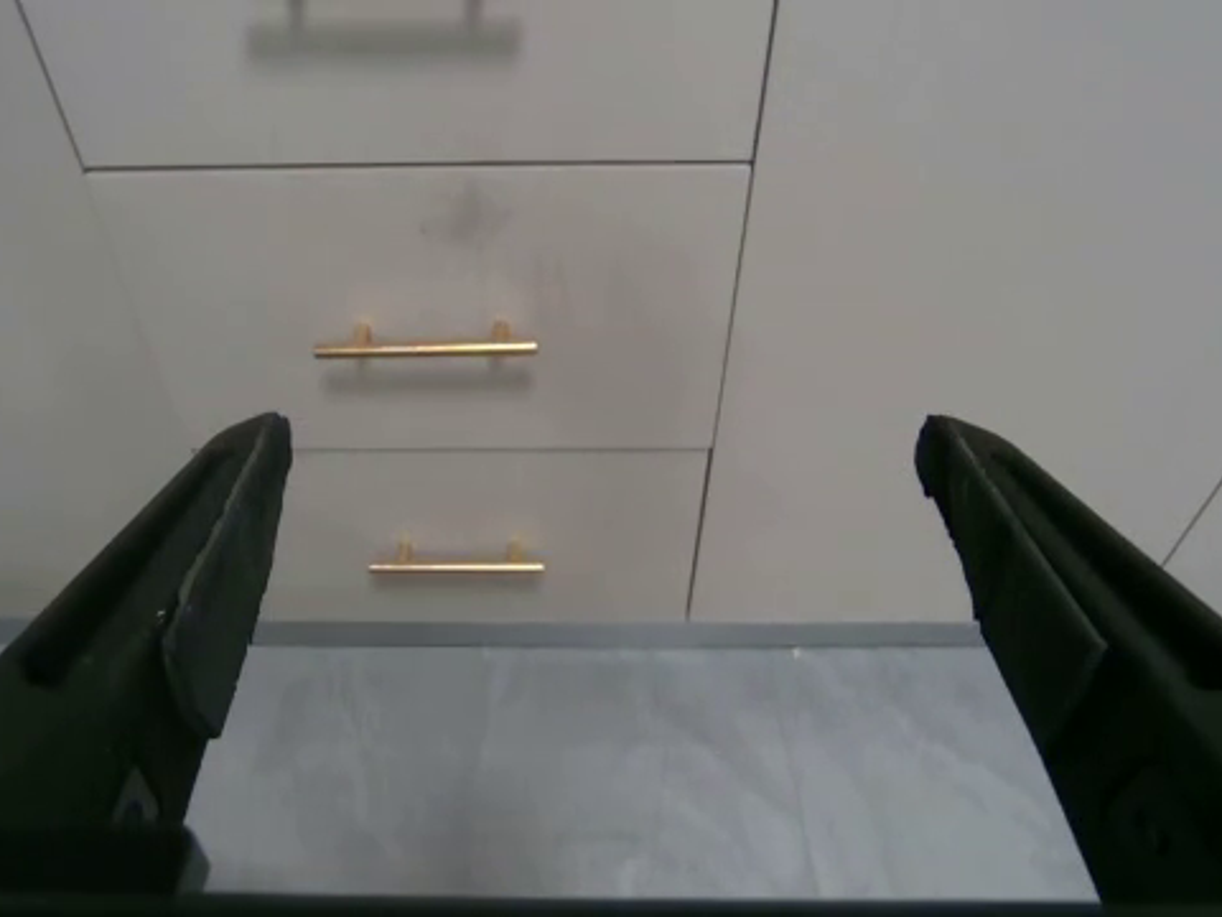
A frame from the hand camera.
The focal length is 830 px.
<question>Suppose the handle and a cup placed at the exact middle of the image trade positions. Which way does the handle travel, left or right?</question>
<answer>Right.</answer>
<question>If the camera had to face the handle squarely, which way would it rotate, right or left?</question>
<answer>Left.</answer>
